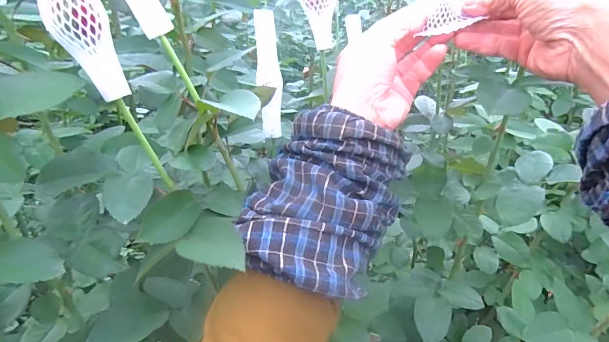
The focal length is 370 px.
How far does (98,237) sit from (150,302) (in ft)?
0.230

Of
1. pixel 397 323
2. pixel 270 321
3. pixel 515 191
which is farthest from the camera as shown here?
pixel 397 323

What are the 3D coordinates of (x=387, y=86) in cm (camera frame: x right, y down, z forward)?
(6.2, -6.3, 27.7)

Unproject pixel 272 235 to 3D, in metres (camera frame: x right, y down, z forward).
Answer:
(-0.019, 0.039, 0.221)

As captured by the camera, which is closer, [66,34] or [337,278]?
[66,34]

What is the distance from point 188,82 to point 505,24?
0.802ft

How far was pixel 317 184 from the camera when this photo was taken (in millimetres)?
244

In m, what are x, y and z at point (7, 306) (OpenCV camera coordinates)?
(-0.179, 0.082, 0.225)

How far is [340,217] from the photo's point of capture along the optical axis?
0.235m

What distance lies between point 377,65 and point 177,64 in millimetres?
140

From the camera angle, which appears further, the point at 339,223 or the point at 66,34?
the point at 339,223

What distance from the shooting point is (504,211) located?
31.6 centimetres

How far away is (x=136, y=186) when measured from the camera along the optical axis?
0.231 metres

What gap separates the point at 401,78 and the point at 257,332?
0.230 metres

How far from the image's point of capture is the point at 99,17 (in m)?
0.191

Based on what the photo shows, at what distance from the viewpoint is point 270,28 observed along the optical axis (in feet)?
1.014

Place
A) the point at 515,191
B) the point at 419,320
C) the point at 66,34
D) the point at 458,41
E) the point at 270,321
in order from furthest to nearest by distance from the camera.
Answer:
the point at 419,320 → the point at 515,191 → the point at 458,41 → the point at 270,321 → the point at 66,34

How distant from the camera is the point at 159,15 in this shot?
24.0 centimetres

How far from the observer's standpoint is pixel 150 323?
255 millimetres

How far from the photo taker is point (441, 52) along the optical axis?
0.291m

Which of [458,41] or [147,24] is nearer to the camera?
[147,24]

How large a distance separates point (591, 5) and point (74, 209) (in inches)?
13.31

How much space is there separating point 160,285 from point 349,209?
171mm
